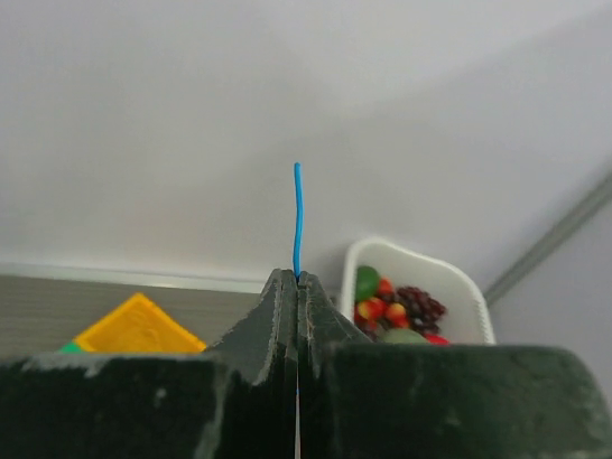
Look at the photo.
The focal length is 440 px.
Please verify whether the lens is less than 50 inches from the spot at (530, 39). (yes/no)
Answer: yes
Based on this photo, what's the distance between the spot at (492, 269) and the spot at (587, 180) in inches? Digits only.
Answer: 11.0
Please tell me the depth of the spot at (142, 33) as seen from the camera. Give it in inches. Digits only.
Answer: 20.5
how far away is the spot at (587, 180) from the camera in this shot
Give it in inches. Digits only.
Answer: 33.4
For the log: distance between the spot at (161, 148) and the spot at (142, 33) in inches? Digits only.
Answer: 6.6
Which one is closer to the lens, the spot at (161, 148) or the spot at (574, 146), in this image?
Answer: spot at (161, 148)
